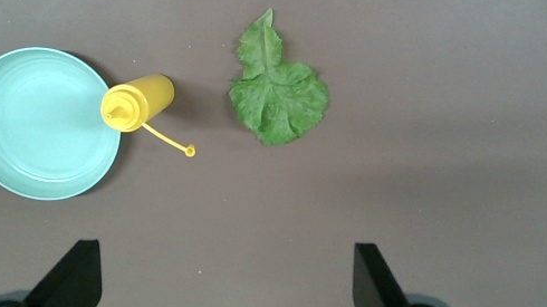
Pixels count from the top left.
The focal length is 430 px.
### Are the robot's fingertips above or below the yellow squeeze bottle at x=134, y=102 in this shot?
In the shot, the robot's fingertips are below the yellow squeeze bottle at x=134, y=102.

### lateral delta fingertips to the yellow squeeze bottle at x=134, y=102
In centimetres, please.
For the yellow squeeze bottle at x=134, y=102: 10.7 centimetres to the left.

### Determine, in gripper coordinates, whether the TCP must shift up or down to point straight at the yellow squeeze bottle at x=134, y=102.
To aim directly at the yellow squeeze bottle at x=134, y=102, the end effector must shift, in its own frame, up.

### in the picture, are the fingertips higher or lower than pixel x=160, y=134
In the picture, the fingertips appear lower than pixel x=160, y=134.

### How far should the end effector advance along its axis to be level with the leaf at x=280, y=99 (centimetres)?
I'd say 39.5 centimetres.

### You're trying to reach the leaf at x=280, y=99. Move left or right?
Looks like right.

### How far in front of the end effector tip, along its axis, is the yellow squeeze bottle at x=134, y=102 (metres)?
Something like 0.256 metres.

